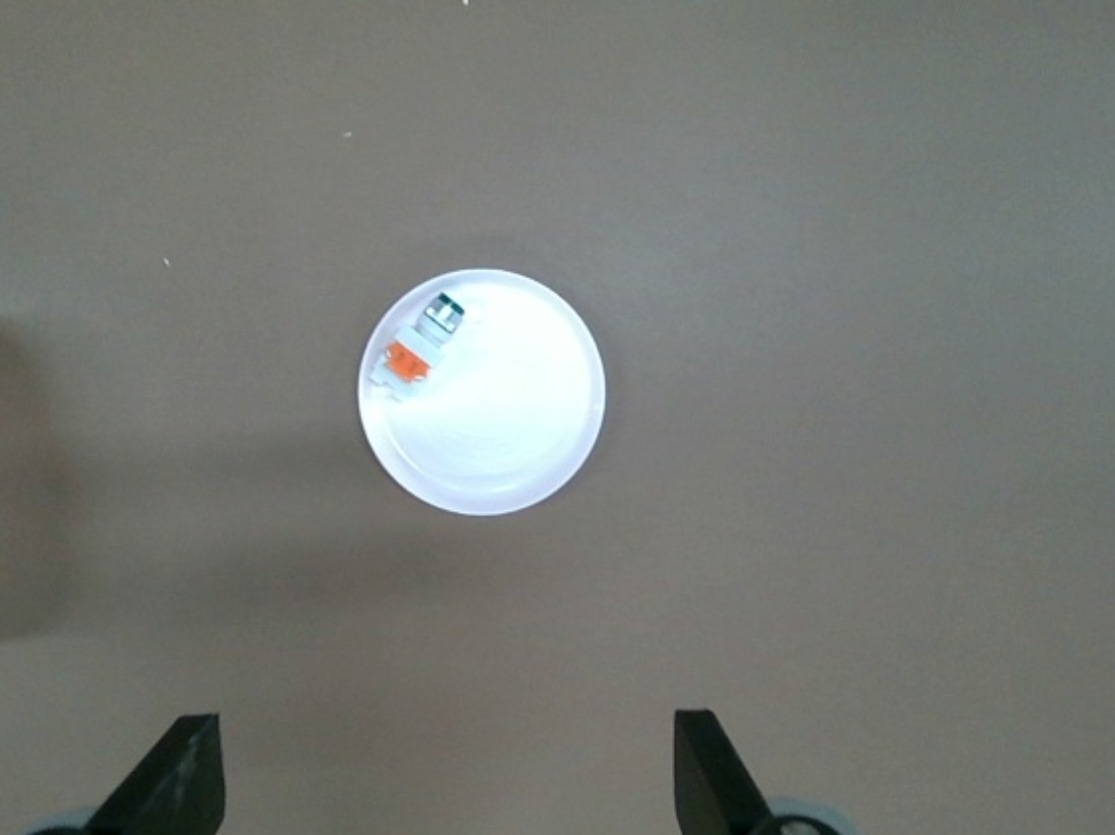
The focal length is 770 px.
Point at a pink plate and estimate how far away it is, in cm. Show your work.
Position in the image: (522, 437)
Edge pixels: (358, 393), (606, 393)
Apparent span = 606 - 358 = 248 px
Actual span ≈ 18.6 cm
Distance from the camera = focal length · actual span / apparent span = 770 · 18.6 / 248 = 57.8 cm
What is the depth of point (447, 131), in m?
0.566
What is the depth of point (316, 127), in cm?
56.5
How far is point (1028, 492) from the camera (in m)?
0.602
